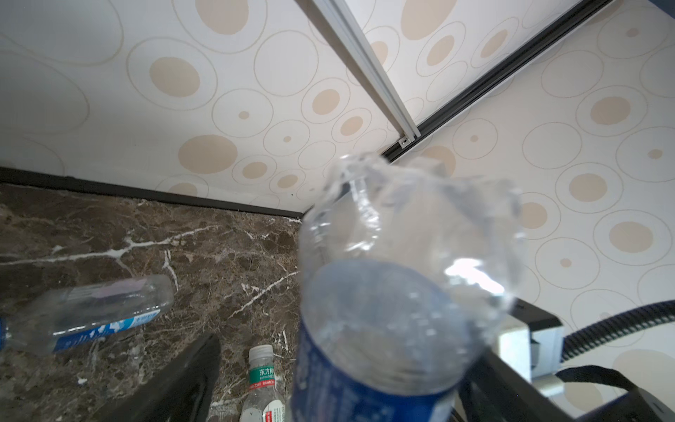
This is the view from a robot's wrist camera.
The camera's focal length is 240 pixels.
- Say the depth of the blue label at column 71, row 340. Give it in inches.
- 9.7 inches.
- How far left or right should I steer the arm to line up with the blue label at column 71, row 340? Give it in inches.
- 10.7 inches to the left.
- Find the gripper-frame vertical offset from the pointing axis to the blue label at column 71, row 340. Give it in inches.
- 5.3 inches down.
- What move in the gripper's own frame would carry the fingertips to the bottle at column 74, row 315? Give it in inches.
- 10.7 inches to the left, 4.5 inches down and 4.6 inches forward.
